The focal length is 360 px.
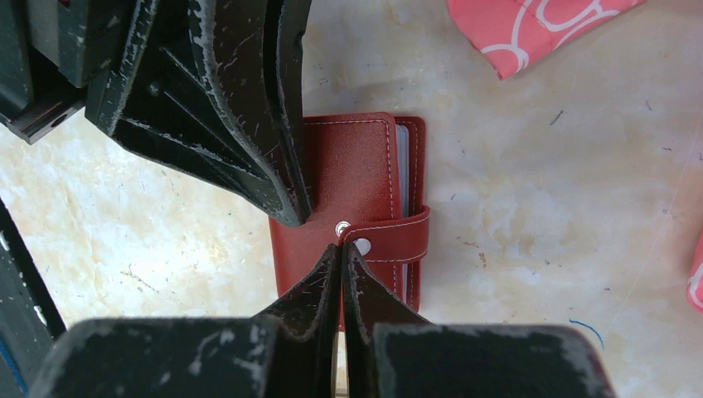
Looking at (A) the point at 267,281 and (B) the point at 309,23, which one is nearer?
(B) the point at 309,23

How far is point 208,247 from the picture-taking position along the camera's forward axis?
0.727ft

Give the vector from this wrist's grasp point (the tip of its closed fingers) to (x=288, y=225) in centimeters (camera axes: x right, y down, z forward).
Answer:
(-2.5, -1.0, 1.1)

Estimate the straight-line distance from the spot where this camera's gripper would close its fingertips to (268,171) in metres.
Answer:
0.048

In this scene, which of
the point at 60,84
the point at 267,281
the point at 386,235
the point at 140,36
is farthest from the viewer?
the point at 267,281

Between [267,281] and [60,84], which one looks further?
[267,281]

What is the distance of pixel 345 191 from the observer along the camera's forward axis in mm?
157

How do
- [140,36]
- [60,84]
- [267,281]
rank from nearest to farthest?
1. [140,36]
2. [60,84]
3. [267,281]

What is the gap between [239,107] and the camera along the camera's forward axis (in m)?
0.092

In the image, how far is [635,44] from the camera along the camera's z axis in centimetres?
13.7

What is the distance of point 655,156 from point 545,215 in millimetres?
47

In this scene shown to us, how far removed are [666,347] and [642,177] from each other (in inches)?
3.29

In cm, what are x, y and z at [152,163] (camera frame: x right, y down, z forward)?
(-12.1, -2.3, 21.5)

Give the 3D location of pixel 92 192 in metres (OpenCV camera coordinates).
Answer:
(-0.172, -0.006, 0.235)

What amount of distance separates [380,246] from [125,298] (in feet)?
0.686

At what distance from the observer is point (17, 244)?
0.891 ft

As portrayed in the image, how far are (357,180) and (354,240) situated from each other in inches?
1.01

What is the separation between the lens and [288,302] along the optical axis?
86 millimetres

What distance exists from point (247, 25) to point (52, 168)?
24.2 cm

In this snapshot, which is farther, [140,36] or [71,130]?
[71,130]

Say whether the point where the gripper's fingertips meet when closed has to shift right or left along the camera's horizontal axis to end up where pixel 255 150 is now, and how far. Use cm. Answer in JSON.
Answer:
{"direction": "left", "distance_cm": 2.5}

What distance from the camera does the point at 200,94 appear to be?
107mm

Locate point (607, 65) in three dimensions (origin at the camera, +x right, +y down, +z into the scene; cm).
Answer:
(10.1, -5.4, 14.1)

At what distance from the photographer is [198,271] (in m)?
0.229

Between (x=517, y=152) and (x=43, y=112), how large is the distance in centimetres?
17.3

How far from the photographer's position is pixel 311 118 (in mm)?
150

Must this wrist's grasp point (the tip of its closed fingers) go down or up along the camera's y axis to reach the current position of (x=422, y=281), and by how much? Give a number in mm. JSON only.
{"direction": "down", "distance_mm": 22}
